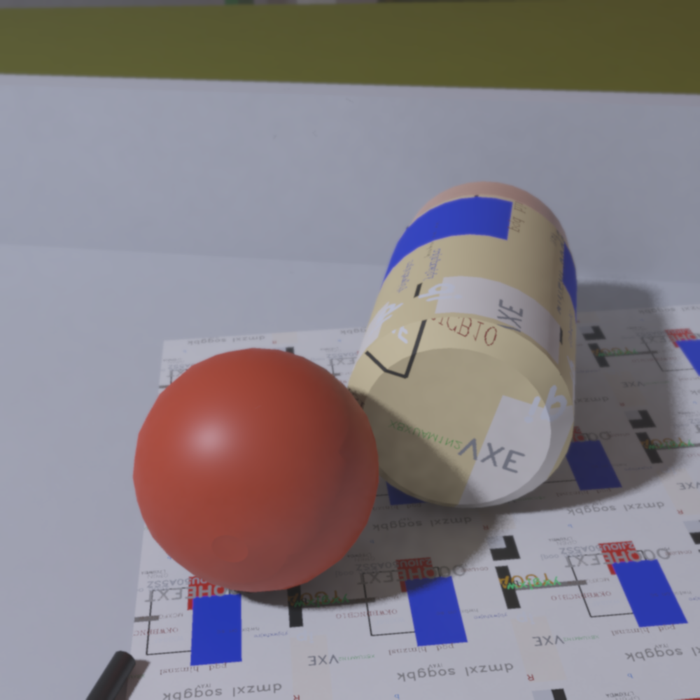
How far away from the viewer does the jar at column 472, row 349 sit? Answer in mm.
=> It's roughly 296 millimeters from the lens.
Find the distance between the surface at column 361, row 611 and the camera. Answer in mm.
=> Its depth is about 295 millimeters.
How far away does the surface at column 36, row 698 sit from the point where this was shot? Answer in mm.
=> Roughly 273 millimeters.
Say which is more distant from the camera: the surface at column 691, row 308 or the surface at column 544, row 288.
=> The surface at column 691, row 308 is further.
